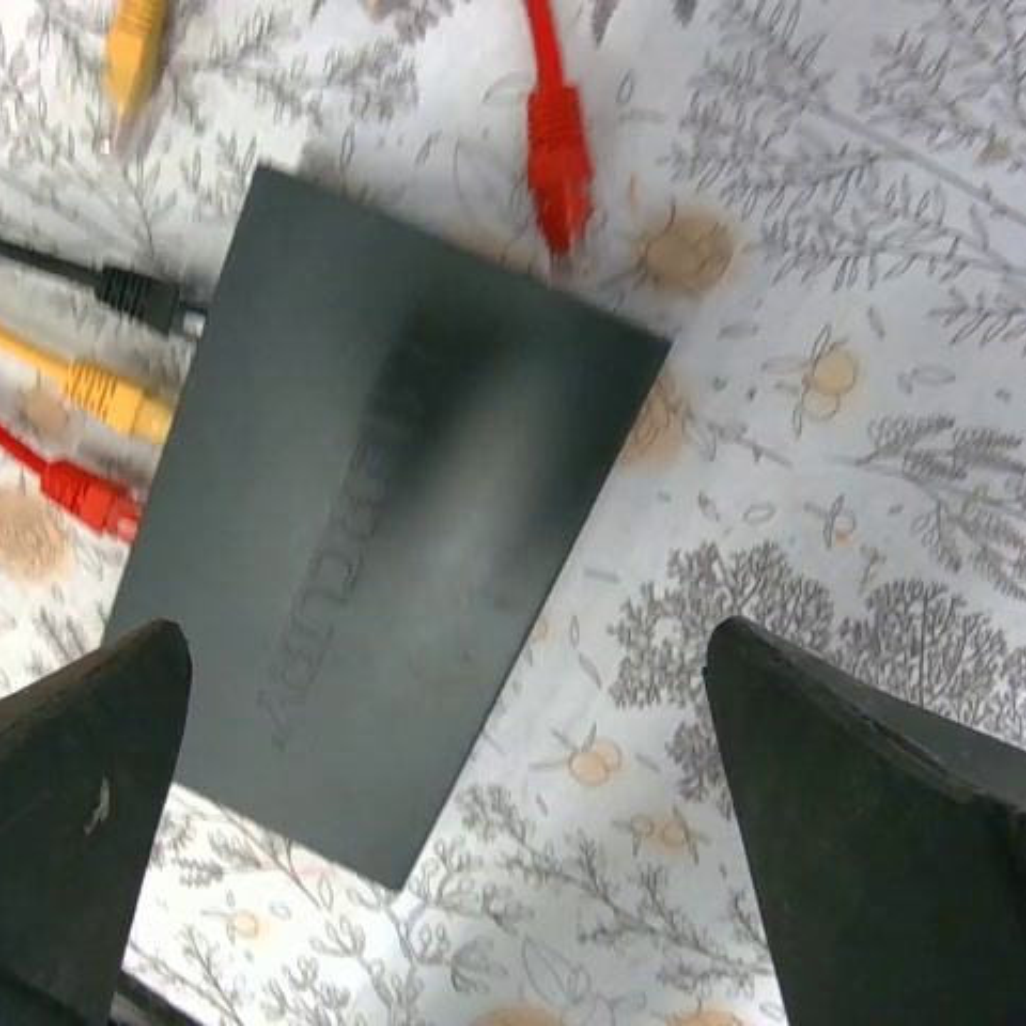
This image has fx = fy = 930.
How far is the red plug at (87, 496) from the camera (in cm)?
24.9
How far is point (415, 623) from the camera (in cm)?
22.5
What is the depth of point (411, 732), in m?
0.233
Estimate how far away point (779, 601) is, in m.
0.233
